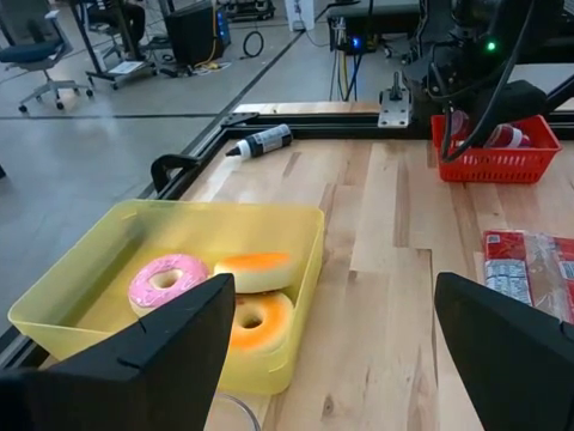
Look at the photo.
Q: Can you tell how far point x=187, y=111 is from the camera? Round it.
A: Roughly 356 centimeters.
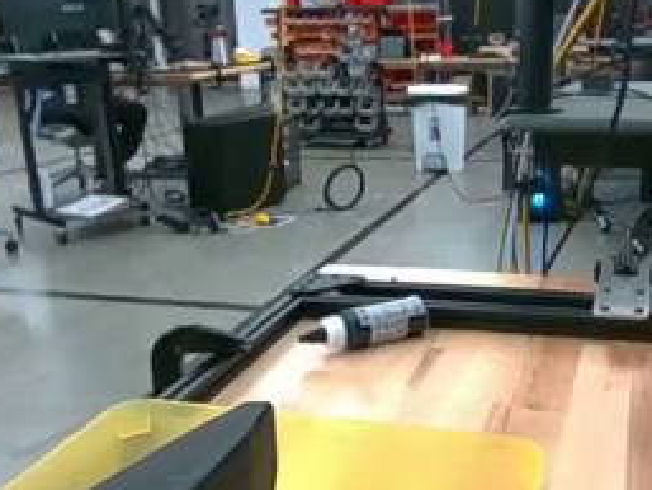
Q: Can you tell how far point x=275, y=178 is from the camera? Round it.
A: Roughly 511 centimeters.
